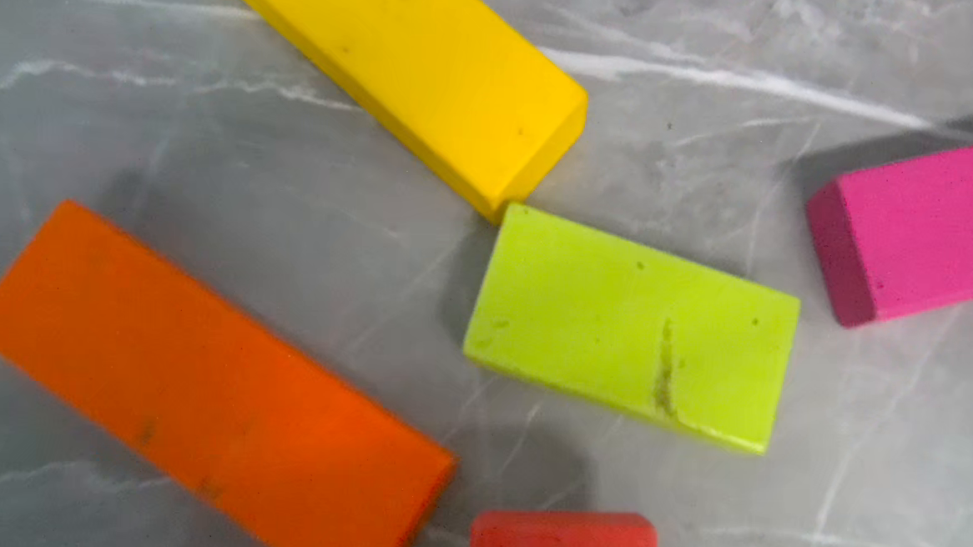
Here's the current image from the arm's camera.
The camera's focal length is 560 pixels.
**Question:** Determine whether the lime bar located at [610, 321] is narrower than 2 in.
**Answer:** Yes.

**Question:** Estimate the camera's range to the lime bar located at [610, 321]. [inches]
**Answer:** 4.4 in.

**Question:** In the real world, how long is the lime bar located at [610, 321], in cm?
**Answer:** 6.1 cm.

